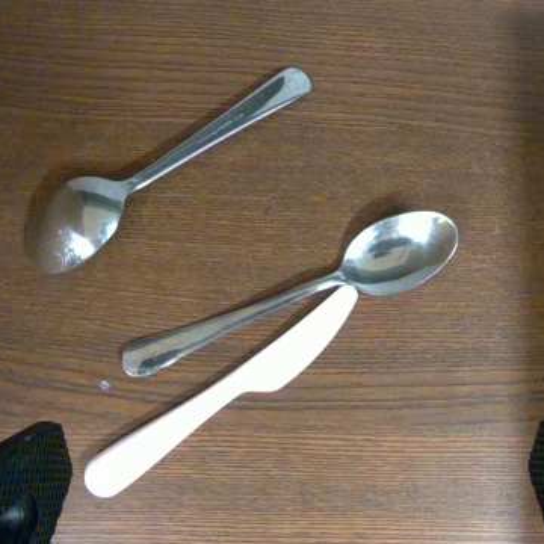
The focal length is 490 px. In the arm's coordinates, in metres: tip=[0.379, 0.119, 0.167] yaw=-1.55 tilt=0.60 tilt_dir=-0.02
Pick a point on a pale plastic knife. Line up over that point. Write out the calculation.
Pale plastic knife: pixel (263, 375)
Spot straight below the gripper: (292, 379)
Gap right in the image: about -0.016 m
Gap up in the image: about 0.002 m
Image right, in the arm's axes = (cos(yaw), sin(yaw)) = (cos(-1.55), sin(-1.55)) = (0.021, -1.000)
Image up, in the arm's axes = (-sin(yaw), cos(yaw)) = (1.000, 0.021)
Move = gap right * image right + gap up * image up = -0.016 * (0.021, -1.000) + 0.002 * (1.000, 0.021) = (0.002, 0.016) m
Target = tip + move = (0.379, 0.119) + (0.002, 0.016) = (0.381, 0.135) m
Length of the move = sqrt(0.002^2 + 0.016^2) = 0.016 m
Already lined up (within 0.02 m)? 0.016 < 0.02, so yes
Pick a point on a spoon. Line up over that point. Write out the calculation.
Spoon: pixel (404, 247)
Spot straight below the gripper: (292, 379)
Gap right in the image: about 0.063 m
Gap up in the image: about 0.075 m
Image right, in the arm's axes = (cos(yaw), sin(yaw)) = (cos(-1.55), sin(-1.55)) = (0.021, -1.000)
Image up, in the arm's axes = (-sin(yaw), cos(yaw)) = (1.000, 0.021)
Move = gap right * image right + gap up * image up = 0.063 * (0.021, -1.000) + 0.075 * (1.000, 0.021) = (0.076, -0.061) m
Target = tip + move = (0.379, 0.119) + (0.076, -0.061) = (0.455, 0.058) m
Length of the move = sqrt(0.076^2 + (-0.061)^2) = 0.097 m
Already lined up (within 0.02 m)? 0.097 >= 0.02, so no
